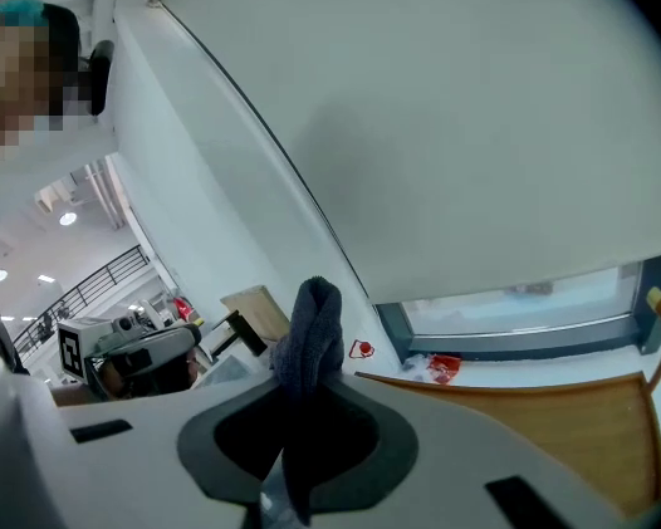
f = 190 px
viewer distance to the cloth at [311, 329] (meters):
0.090
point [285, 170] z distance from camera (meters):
0.521
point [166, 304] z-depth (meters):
4.271
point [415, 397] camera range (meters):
0.067
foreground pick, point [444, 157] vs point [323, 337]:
point [323, 337]
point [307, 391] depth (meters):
0.077
